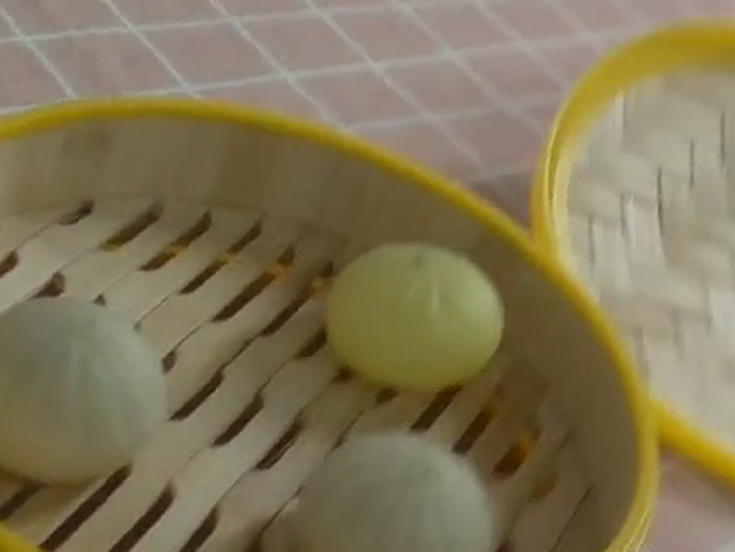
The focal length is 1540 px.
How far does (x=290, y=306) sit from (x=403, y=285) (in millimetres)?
33

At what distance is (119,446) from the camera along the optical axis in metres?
0.381

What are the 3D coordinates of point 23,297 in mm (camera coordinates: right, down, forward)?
(-89, 6, 415)

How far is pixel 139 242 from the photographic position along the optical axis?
449 mm

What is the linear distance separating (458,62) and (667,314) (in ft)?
0.517

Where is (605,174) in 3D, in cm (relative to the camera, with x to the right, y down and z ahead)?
(8.7, -3.7, 56.4)

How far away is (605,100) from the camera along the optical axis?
1.883ft

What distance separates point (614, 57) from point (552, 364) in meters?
0.157

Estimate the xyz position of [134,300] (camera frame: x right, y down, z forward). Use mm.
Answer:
(-63, 7, 427)

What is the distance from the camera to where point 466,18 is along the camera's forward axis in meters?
0.668

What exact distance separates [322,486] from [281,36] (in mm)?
270

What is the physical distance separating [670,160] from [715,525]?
16.6cm

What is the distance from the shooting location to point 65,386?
1.230ft

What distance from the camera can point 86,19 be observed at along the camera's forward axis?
0.572 metres

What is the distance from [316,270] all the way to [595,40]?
10.80 inches

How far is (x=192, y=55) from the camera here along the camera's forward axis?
1.895 feet

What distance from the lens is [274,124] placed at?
491 mm

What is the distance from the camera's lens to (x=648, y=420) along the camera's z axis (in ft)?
1.357
